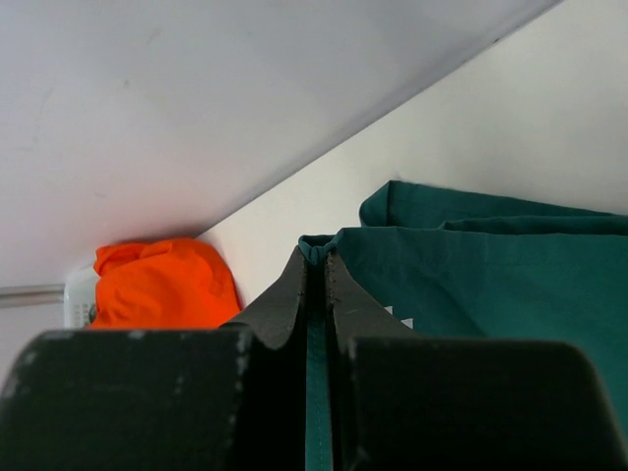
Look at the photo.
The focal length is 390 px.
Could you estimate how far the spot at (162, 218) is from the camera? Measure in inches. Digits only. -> 19.5
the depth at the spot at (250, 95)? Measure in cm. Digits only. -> 31.4
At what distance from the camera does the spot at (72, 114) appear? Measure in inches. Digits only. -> 11.0
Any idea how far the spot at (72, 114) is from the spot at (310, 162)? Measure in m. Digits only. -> 0.253
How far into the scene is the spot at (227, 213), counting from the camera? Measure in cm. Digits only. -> 54.2
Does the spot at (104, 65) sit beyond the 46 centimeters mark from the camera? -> nope
